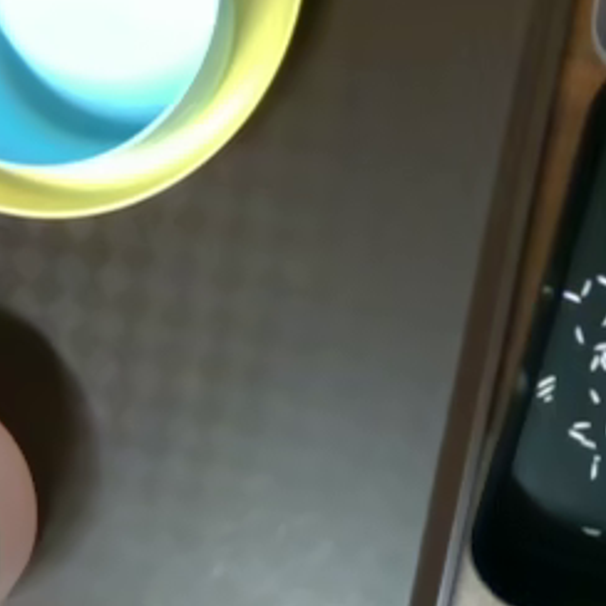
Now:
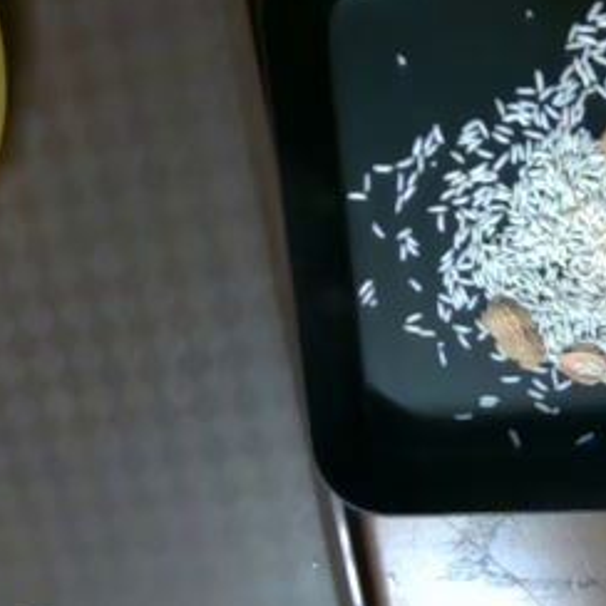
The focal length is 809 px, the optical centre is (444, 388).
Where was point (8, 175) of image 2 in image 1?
[237, 152]
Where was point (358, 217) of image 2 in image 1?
[566, 316]
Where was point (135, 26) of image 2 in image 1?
[424, 65]
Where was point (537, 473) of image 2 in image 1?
out of view
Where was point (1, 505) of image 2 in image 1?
[81, 461]
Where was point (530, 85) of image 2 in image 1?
out of view
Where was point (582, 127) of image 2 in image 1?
out of view
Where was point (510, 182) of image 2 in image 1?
out of view
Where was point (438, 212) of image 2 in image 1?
out of view
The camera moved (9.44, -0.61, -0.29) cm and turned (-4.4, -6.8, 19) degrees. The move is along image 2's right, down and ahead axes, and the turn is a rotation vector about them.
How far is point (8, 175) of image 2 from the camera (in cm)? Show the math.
Same point in image 1: (237, 152)
Lens distortion: small
Corrected for the turn = (237, 152) rotated by (4.4, 6.8, -19) degrees = (257, 157)
Parallax in x = 257 − 8 = 249 px
Pixels from centre = 257 − 444 = -187 px
Depth = (focal length × move right − pixels from centre × move ahead) ÷ parallax = (809 × 9.44 − (-187) × (-0.29)) ÷ 249 = (7636.96 − 54.23) ÷ 249 = 7582.73 ÷ 249 = 30.5 cm
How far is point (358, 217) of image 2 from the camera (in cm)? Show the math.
Same point in image 1: (566, 316)
Lens distortion: small
Corrected for the turn = (566, 316) rotated by (4.4, 6.8, -19) degrees = (625, 198)
Parallax in x = 625 − 358 = 267 px
Pixels from centre = 625 − 444 = 181 px
Depth = (focal length × move right − pixels from centre × move ahead) ÷ parallax = (809 × 9.44 − 181 × (-0.29)) ÷ 267 = (7636.96 − (-52.49)) ÷ 267 = 7689.45 ÷ 267 = 28.8 cm
